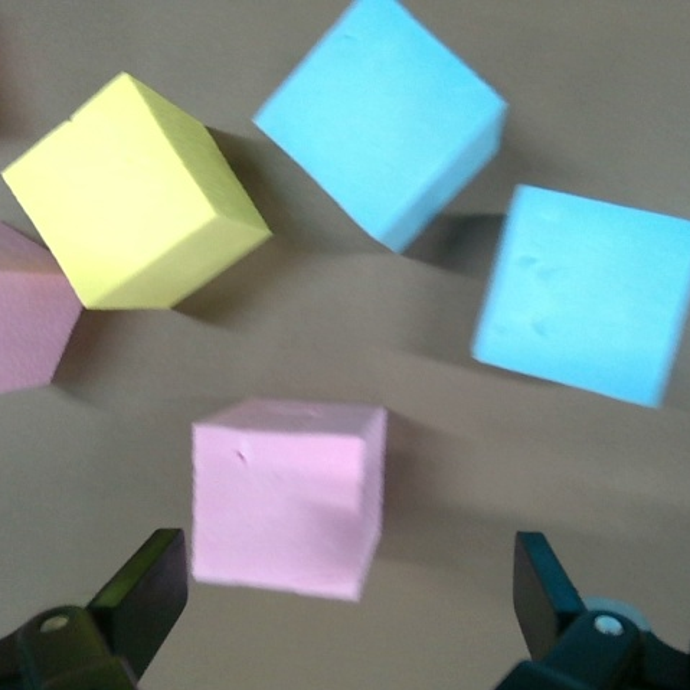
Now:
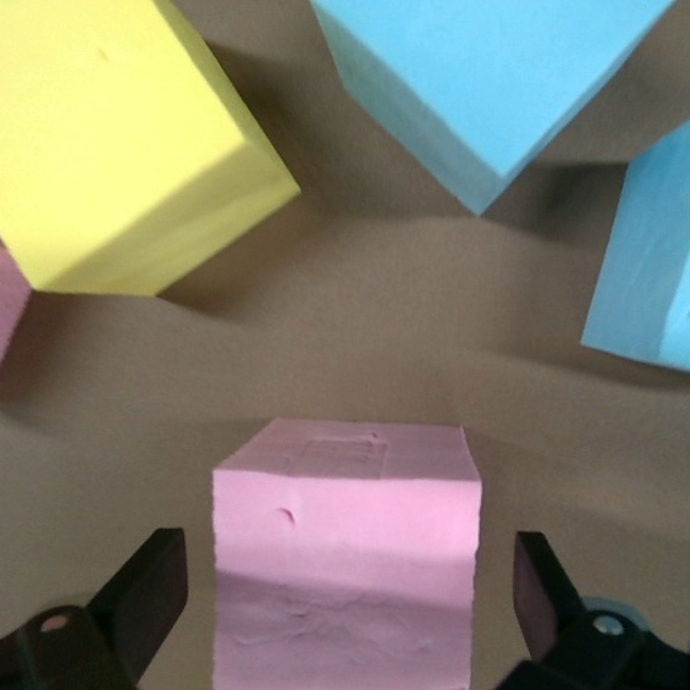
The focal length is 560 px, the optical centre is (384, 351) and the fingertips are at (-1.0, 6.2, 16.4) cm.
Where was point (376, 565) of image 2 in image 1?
[296, 490]
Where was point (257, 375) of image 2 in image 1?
[240, 366]
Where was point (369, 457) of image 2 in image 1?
[302, 423]
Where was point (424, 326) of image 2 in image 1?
[358, 333]
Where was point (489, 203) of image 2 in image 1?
[402, 246]
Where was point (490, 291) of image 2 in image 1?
[406, 308]
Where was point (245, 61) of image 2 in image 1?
[236, 141]
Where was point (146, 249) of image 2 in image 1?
[158, 281]
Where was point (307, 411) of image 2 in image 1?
[274, 393]
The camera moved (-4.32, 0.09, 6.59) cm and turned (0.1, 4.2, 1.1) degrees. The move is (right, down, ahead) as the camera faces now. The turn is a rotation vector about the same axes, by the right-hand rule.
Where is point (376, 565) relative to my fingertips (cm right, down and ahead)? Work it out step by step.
In image 1: (296, 490)
Lens distortion: small
Corrected for the turn = (296, 490) rotated by (-0.1, -4.2, -1.1) degrees = (256, 495)
Shift in x = 256 − 376 = -120 px
Pixels from centre = 256 − 384 = -128 px
Depth = (focal length × move right − pixels from centre × move ahead) ÷ shift = (560 × (-4.32) − (-128) × 6.59) ÷ (-120) = (-2419.2 − (-843.52)) ÷ (-120) = -1575.68 ÷ (-120) = 13.1 cm
Right of the camera = (x − centre x) × depth ÷ focal length = (376 − 384) × 13.1 ÷ 560 = -0.2 cm
Down from the camera = (y − centre y) × depth ÷ focal length = (565 − 351) × 13.1 ÷ 560 = 5.0 cm
From the fingertips = (right, down, depth) − fingertips = (-0.2, 5.0, 13.1) − (-1.0, 6.2, 16.4) = (0.8, -1.2, -3.3) cm
Between the fingers? maybe
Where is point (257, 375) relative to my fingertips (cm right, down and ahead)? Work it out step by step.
In image 1: (240, 366)
Lens distortion: small
Corrected for the turn = (240, 366) rotated by (-0.1, -4.2, -1.1) degrees = (196, 371)
Shift in x = 196 − 257 = -61 px
Pixels from centre = 196 − 384 = -188 px
Depth = (focal length × move right − pixels from centre × move ahead) ÷ shift = (560 × (-4.32) − (-188) × 6.59) ÷ (-61) = (-2419.2 − (-1238.92)) ÷ (-61) = -1180.28 ÷ (-61) = 19.3 cm
Right of the camera = (x − centre x) × depth ÷ focal length = (257 − 384) × 19.3 ÷ 560 = -4.4 cm
Down from the camera = (y − centre y) × depth ÷ focal length = (375 − 351) × 19.3 ÷ 560 = 0.8 cm
From the fingertips = (right, down, depth) − fingertips = (-4.4, 0.8, 19.3) − (-1.0, 6.2, 16.4) = (-3.4, -5.4, 2.9) cm
Between the fingers? no
